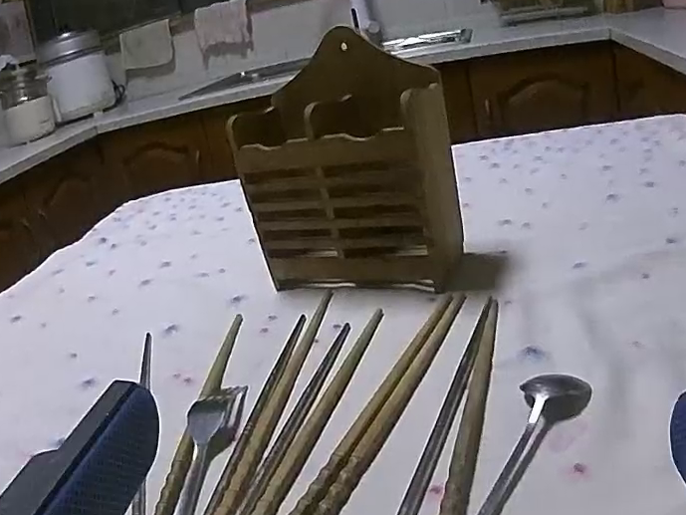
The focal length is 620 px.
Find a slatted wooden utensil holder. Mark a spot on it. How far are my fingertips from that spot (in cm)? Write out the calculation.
Where the fingertips would meet: at (417, 378), depth ~ 12.9 cm
Slatted wooden utensil holder: at (346, 169), depth ~ 40.7 cm
Forward = object depth - fingertip depth = 40.7 - 12.9 = 27.8 cm
Right of the fingertips ~ -4.5 cm
Down from the fingertips ~ -6.2 cm
Total distance = sqrt(forward**2 + right**2 + down**2) = sqrt(27.8**2 + (-4.5)**2 + (-6.2)**2) = 28.8 cm
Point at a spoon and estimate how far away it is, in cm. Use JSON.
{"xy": [557, 398], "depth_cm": 28.4}
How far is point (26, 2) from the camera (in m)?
2.097
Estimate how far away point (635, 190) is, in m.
0.512
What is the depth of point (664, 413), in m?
0.255
